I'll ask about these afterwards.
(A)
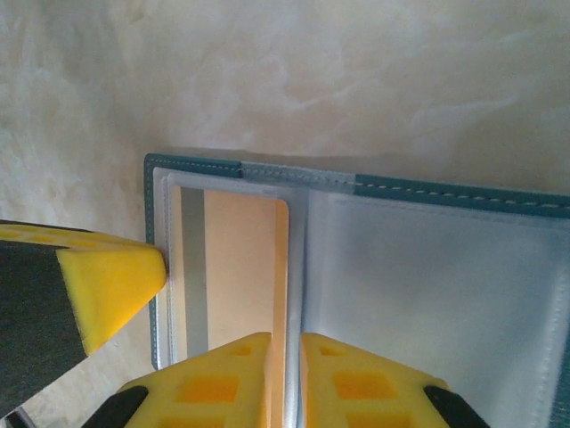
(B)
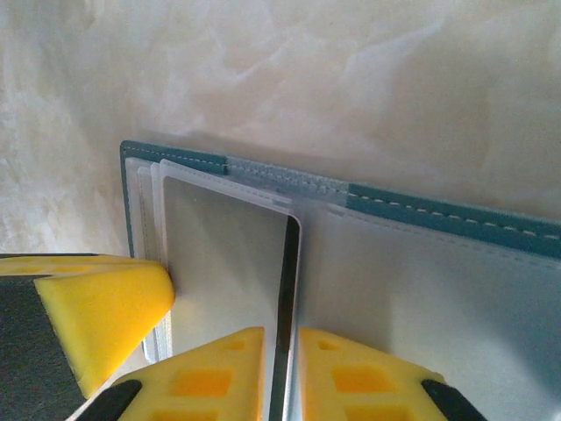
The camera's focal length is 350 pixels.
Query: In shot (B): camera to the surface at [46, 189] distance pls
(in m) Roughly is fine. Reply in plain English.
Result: Roughly 0.23 m.
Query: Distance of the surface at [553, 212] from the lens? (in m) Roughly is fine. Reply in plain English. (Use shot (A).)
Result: Around 0.07 m.
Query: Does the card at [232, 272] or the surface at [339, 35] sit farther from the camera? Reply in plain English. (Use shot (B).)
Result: My answer is the card at [232, 272].
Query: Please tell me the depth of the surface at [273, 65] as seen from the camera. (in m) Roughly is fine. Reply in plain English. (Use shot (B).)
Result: It's roughly 0.09 m from the lens.
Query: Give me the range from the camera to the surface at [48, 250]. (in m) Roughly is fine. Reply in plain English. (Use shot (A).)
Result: It's 0.10 m away.
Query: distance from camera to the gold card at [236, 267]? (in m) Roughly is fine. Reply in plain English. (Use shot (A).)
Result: Approximately 0.12 m.
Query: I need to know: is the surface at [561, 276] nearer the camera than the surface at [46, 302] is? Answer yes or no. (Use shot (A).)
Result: yes
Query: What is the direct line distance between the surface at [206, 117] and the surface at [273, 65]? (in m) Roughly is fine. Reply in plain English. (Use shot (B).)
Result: 0.03 m
